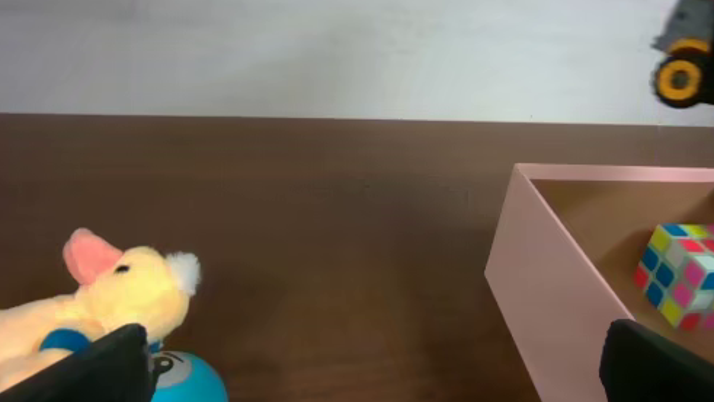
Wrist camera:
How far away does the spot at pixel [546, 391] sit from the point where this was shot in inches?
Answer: 11.3 inches
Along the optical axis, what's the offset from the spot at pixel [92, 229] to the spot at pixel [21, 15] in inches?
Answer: 4.8 inches
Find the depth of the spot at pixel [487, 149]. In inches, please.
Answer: 23.2 inches
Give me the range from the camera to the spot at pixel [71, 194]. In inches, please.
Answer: 17.5 inches
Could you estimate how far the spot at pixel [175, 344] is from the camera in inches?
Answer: 12.3 inches
